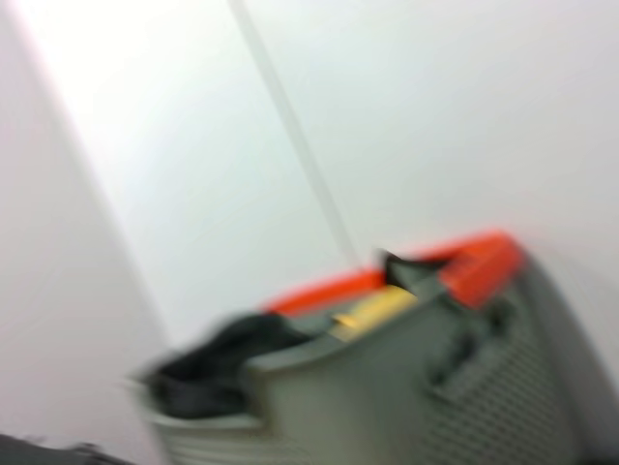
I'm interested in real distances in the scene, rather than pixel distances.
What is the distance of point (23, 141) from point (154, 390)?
47.4cm

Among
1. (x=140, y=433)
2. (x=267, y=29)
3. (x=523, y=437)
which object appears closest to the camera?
(x=523, y=437)

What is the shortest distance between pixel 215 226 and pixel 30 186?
285 mm

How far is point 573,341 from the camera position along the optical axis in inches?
18.76

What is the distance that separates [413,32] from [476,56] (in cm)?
6.2

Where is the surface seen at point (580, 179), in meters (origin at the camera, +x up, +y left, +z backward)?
(0.041, -0.200, -0.446)

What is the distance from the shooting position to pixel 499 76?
465 mm

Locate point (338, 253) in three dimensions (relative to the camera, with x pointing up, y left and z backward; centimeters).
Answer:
(-2.1, -2.5, -62.8)

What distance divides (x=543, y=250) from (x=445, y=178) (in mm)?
102

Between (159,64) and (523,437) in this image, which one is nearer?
(523,437)

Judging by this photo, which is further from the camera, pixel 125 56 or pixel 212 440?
pixel 125 56

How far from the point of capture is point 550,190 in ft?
1.518

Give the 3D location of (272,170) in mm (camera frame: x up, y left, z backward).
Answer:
(71, 50, -659)

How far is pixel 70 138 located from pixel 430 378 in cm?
71.0

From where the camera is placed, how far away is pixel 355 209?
0.597 m

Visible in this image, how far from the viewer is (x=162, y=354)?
0.876 m

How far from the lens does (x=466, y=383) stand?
0.396 m

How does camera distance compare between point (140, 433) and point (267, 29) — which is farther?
point (140, 433)

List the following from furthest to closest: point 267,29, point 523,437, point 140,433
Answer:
point 140,433 → point 267,29 → point 523,437

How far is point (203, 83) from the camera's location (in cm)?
69.7

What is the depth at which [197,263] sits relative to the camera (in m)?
0.798

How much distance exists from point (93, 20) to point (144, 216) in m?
0.275

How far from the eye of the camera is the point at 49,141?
86.1 cm
